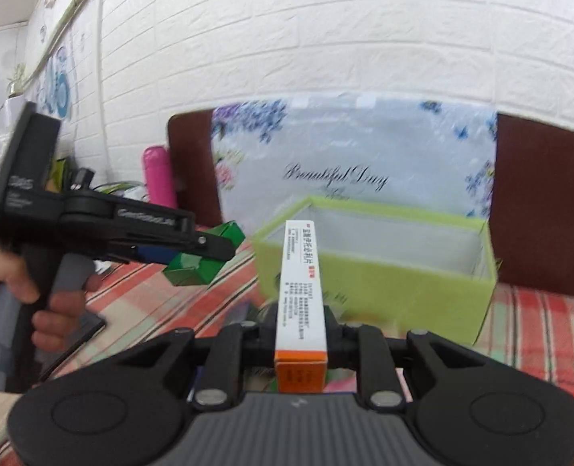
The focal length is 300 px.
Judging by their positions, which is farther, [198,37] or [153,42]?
[153,42]

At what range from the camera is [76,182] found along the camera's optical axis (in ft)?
2.510

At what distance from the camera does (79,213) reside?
5.21 inches

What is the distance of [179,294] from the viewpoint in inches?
16.06

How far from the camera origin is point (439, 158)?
35.9 cm

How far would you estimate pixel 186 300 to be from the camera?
394 millimetres

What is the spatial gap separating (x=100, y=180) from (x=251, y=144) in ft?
2.445

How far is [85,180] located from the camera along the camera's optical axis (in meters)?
0.756

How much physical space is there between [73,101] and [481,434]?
53.36 inches

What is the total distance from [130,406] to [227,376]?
0.98 inches

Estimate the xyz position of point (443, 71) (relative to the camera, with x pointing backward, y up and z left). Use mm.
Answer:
(-328, 226, -215)

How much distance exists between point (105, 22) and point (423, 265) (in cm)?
109.2

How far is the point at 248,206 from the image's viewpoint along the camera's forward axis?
1.846ft

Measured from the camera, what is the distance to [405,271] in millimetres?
269

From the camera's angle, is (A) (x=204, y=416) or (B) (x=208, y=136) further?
(B) (x=208, y=136)

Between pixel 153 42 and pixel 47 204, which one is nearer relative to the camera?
pixel 47 204

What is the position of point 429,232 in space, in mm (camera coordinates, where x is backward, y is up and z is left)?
(-392, 2, -202)
